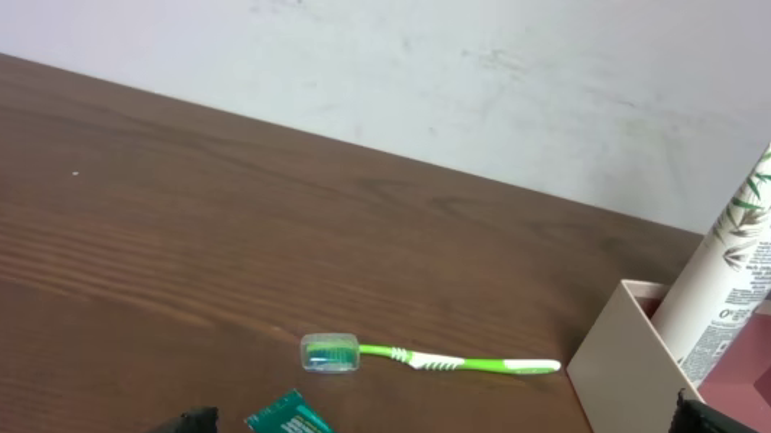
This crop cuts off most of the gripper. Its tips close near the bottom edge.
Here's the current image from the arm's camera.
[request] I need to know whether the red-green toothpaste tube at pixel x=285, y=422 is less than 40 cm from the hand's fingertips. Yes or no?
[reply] yes
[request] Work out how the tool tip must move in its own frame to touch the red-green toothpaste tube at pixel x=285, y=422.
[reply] left: 8.3 cm, down: 12.0 cm, forward: 12.2 cm
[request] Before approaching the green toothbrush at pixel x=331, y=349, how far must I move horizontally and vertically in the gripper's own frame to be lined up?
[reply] left: 6.8 cm, down: 11.4 cm
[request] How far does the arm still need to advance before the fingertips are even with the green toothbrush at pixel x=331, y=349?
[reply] 18.0 cm
